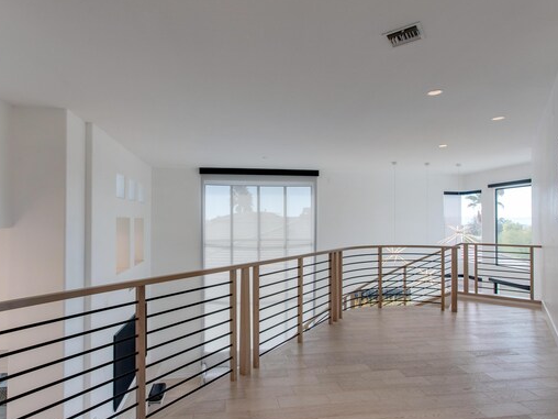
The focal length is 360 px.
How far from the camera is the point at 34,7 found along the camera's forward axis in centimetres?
201

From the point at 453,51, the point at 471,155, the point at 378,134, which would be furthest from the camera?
the point at 471,155

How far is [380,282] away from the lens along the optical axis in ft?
17.0

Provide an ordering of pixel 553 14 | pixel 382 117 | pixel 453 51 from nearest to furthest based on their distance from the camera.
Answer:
pixel 553 14
pixel 453 51
pixel 382 117

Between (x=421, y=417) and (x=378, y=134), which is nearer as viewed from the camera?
(x=421, y=417)

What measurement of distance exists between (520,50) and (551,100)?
126 centimetres

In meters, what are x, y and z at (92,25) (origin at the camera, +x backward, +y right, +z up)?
(-2.21, -1.17, 1.15)

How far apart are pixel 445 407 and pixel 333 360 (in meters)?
1.02

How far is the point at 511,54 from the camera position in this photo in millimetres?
2746

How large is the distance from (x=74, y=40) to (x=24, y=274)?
253 cm

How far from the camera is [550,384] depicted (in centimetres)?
285

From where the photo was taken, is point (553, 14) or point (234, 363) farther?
point (234, 363)

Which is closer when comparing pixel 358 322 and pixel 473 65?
pixel 473 65

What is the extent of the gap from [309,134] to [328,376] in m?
3.22

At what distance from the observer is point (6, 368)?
173 inches

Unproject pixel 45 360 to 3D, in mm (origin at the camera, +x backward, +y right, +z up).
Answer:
(-3594, -2401, -1546)

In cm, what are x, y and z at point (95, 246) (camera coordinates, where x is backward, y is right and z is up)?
(-439, -230, -46)

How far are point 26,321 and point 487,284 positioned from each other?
8.99m

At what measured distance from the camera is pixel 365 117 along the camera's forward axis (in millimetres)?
4262

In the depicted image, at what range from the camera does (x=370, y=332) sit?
162 inches

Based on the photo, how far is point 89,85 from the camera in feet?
10.4

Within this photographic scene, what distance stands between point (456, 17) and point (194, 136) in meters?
3.71

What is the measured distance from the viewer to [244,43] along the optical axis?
8.10 feet
